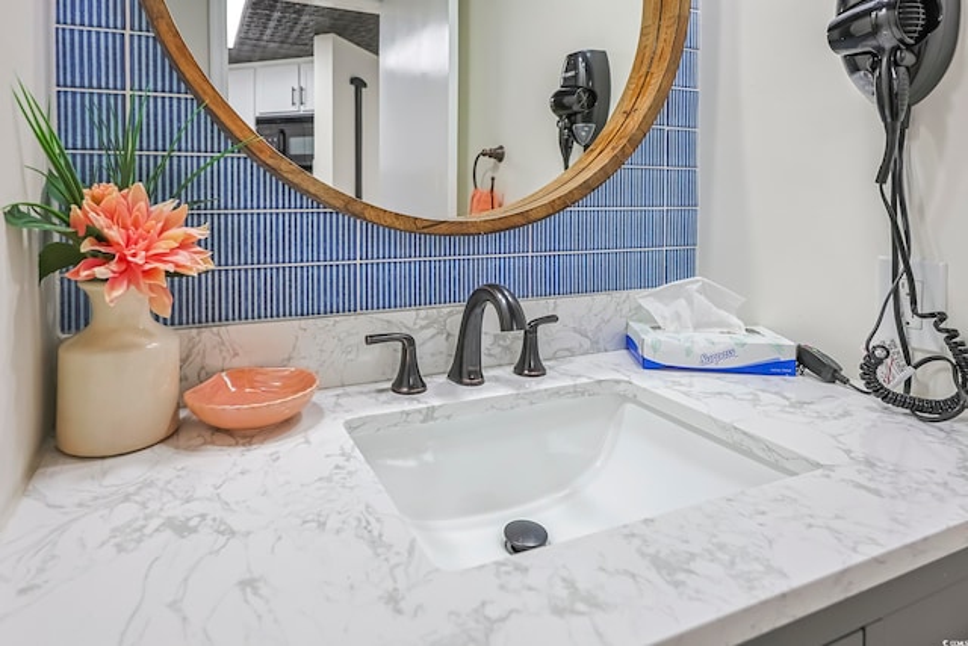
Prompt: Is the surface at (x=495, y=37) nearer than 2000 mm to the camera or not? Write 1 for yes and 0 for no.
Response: 1

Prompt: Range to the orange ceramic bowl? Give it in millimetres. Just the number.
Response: 791

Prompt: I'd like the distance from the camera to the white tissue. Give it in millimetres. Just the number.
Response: 1025

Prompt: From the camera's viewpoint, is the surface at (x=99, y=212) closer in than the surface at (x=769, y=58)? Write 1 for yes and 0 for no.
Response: 1

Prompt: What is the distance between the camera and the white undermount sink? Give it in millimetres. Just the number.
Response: 895

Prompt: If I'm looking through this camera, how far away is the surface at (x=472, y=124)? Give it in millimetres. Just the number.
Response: 996

